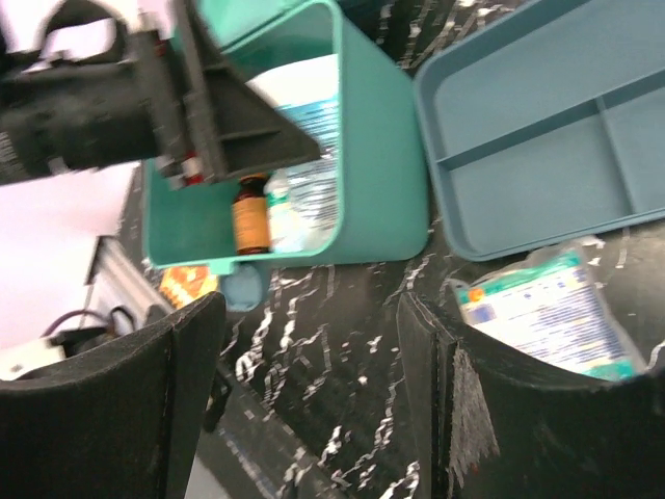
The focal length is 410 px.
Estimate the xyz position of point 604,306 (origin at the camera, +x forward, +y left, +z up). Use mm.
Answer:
(236, -158, -31)

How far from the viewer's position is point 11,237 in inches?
23.46

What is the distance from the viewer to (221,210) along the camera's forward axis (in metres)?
0.423

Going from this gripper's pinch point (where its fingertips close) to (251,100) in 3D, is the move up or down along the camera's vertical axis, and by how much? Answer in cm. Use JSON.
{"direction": "up", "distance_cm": 10.9}

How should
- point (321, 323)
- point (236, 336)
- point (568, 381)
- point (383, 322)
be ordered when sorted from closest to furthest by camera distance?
1. point (568, 381)
2. point (383, 322)
3. point (321, 323)
4. point (236, 336)

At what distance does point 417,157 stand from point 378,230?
85 mm

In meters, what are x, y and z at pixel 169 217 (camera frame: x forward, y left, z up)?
(0.379, 0.152, 0.033)

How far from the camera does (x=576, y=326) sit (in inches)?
9.35

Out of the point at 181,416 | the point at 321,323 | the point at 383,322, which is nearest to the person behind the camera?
the point at 181,416

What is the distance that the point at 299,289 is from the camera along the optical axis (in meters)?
0.405

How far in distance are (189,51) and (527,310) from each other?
242mm

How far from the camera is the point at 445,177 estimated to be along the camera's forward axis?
303 millimetres

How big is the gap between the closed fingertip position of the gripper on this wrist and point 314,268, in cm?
24.5

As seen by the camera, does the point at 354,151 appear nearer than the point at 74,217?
Yes

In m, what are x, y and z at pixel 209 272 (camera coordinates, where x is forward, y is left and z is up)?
(0.481, 0.146, -0.023)

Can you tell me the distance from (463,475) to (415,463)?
0.889ft

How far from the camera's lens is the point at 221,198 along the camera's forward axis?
1.392ft

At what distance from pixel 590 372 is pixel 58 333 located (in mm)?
467

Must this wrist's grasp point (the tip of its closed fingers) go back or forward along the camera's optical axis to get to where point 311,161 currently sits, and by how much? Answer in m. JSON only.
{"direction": "forward", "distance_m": 0.122}

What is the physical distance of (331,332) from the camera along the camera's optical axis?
1.239 feet

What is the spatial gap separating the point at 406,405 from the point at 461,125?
0.223 metres

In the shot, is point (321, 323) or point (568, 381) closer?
point (568, 381)

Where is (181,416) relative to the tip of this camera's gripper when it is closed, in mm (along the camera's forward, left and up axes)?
(-47, 30, -24)

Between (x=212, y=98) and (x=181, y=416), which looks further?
(x=212, y=98)

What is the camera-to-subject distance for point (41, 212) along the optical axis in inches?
23.91

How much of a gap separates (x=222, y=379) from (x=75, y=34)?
0.492 metres

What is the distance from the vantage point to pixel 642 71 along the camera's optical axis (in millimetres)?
243
